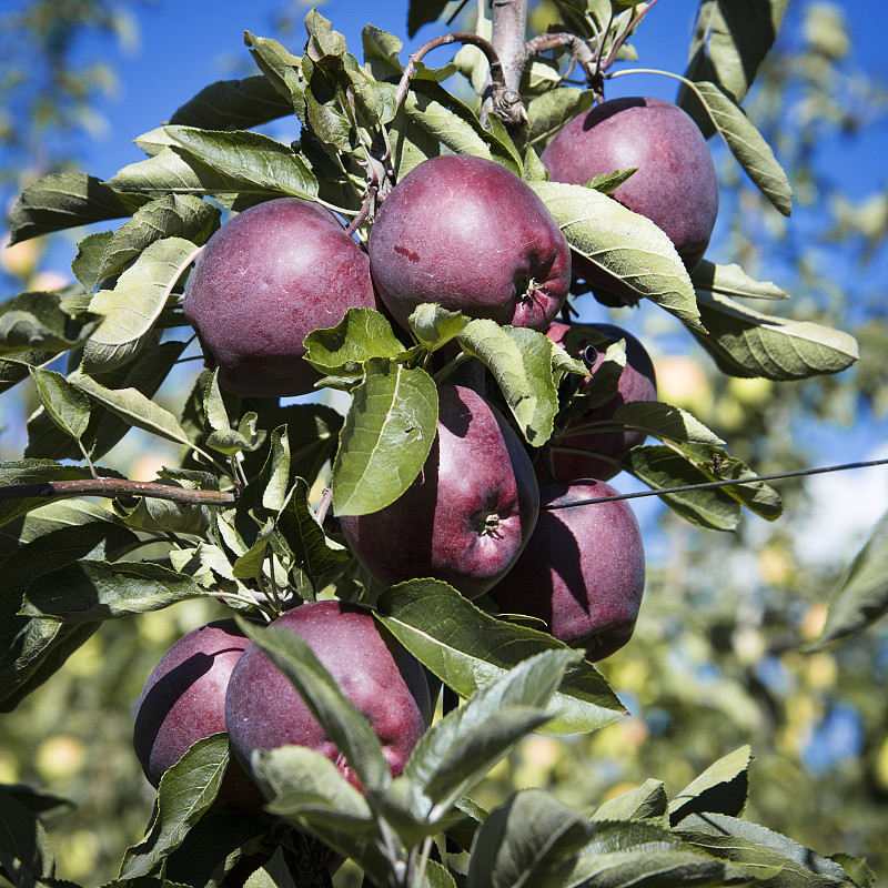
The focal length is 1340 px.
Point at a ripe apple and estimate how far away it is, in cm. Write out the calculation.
Position in the image: (455, 505)
Edge pixels: (386, 585), (508, 425)
Size in pixels = √((508 - 386)² + (585 - 425)²) = 201 px
Actual size ≈ 7.5 cm
Distance from the camera = focal length × actual size / size in pixels = 1340 × 7.5 / 201 = 50.0 cm
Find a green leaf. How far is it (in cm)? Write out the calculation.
Position in the image: (488, 653)
Edge pixels: (380, 597), (617, 717)
Size in pixels = √((617 - 380)² + (717 - 597)²) = 266 px
Actual size ≈ 9.3 cm
Distance from the camera = focal length × actual size / size in pixels = 1340 × 9.3 / 266 = 46.8 cm
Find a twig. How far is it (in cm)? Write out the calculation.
Position in the image: (497, 73)
Edge pixels: (411, 54), (520, 96)
Size in pixels = √((520 - 411)² + (96 - 54)²) = 117 px
Actual size ≈ 5.1 cm
Distance from the camera = focal length × actual size / size in pixels = 1340 × 5.1 / 117 = 58.4 cm
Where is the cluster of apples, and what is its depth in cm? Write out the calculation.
Position in the image: (474, 443)
Edge pixels: (246, 804), (602, 104)
Size in pixels = √((602 - 246)² + (804 - 104)²) = 785 px
Actual size ≈ 30.2 cm
Distance from the camera = focal length × actual size / size in pixels = 1340 × 30.2 / 785 = 51.6 cm
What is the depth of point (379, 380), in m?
0.475
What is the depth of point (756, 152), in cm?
64.6
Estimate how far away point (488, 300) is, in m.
0.508
